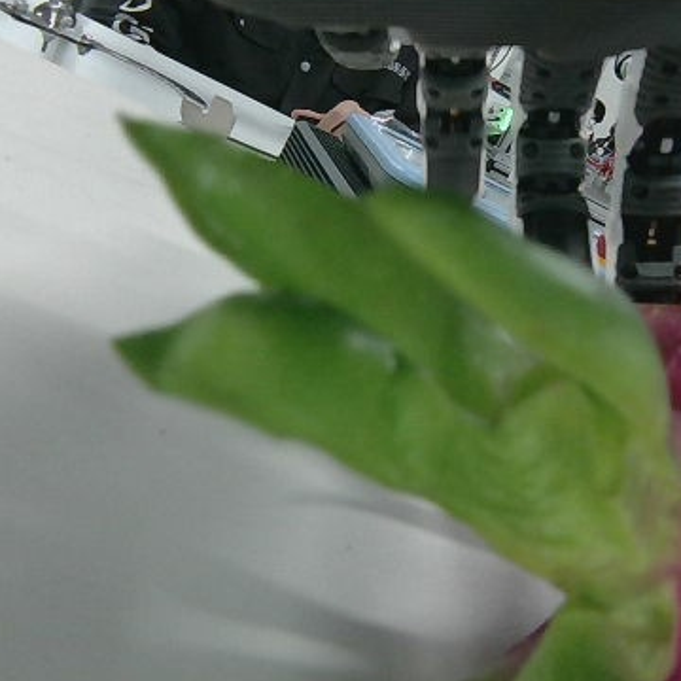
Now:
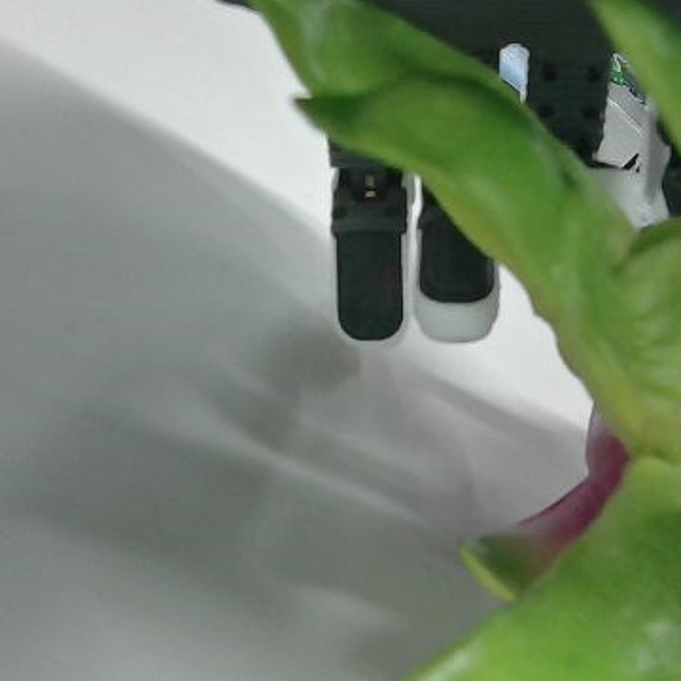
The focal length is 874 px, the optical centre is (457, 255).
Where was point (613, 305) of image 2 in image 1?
moved
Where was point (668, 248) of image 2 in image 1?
moved
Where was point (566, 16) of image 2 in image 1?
on the gripper
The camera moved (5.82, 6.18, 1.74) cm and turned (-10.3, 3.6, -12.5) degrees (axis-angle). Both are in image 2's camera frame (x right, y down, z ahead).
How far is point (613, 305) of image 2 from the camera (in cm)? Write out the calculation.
In image 1: it moved, so can't triangulate
Estimated depth: about 12.7 cm
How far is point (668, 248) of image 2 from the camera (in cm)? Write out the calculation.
In image 1: it moved, so can't triangulate
Estimated depth: about 12.3 cm
